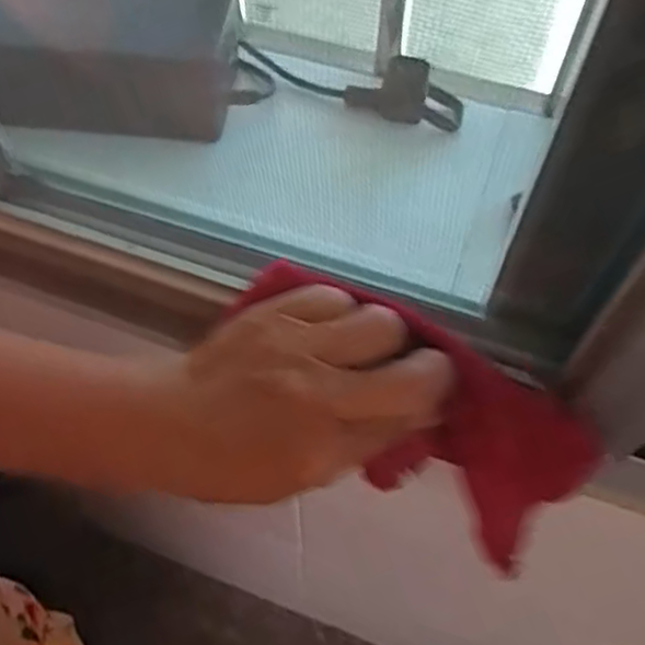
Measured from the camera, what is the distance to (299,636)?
1189 mm

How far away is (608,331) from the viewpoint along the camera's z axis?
9.73 inches

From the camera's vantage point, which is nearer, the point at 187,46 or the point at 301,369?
the point at 301,369

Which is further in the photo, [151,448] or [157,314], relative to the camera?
[157,314]

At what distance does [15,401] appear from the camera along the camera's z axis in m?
0.274

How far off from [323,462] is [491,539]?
0.120m

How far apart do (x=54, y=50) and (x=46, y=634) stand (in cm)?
33.6

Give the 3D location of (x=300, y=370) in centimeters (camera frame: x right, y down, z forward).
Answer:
(-0.8, 1.7, 26.2)

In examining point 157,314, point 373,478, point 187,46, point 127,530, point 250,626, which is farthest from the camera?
point 250,626

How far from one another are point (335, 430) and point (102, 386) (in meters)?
0.095

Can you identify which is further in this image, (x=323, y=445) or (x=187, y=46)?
(x=187, y=46)

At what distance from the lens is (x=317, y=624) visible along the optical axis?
1.188 m

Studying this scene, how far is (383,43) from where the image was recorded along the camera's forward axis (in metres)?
0.507

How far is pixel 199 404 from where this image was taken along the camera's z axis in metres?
0.274

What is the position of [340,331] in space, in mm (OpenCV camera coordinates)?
(6, 3, 269)

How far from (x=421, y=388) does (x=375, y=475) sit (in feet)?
0.461

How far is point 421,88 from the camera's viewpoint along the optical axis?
19.37 inches

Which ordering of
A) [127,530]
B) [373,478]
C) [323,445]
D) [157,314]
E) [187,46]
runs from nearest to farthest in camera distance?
[323,445] → [157,314] → [373,478] → [187,46] → [127,530]

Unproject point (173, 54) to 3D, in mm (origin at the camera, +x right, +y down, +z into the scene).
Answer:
(-93, -167, 439)

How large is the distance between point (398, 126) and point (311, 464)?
317 millimetres

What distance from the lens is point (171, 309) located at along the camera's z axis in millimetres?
344

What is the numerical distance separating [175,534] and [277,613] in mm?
293

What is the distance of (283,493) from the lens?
0.915ft
